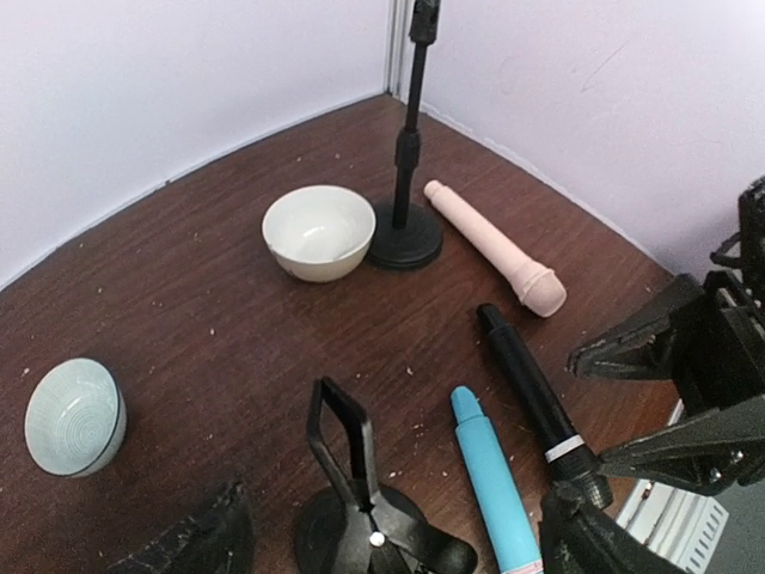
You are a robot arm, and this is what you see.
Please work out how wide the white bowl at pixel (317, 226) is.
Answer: Around 113 mm.
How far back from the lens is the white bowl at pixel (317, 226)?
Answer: Around 452 mm.
